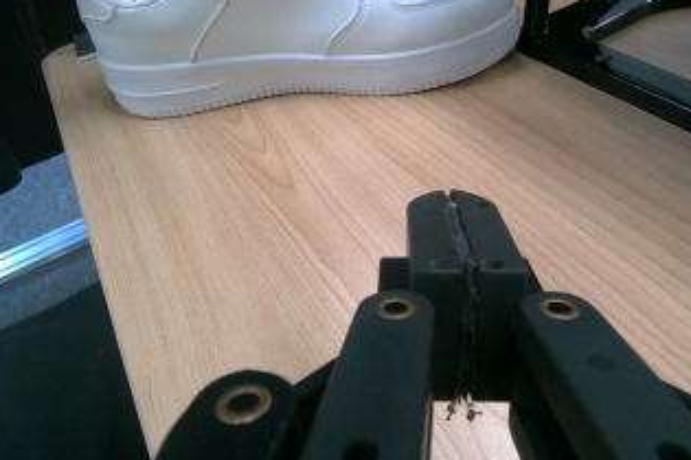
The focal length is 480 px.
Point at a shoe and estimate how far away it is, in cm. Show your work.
Location: (248, 20)
Opposite edges: (88, 28), (518, 28)
Span in the image = 518 - 88 = 430 px
Real span ≈ 26.5 cm
Distance from the camera = focal length × real span / span in the image = 480 × 26.5 / 430 = 29.6 cm
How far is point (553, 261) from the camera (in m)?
0.21
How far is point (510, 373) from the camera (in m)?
0.08
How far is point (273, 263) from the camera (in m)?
0.22
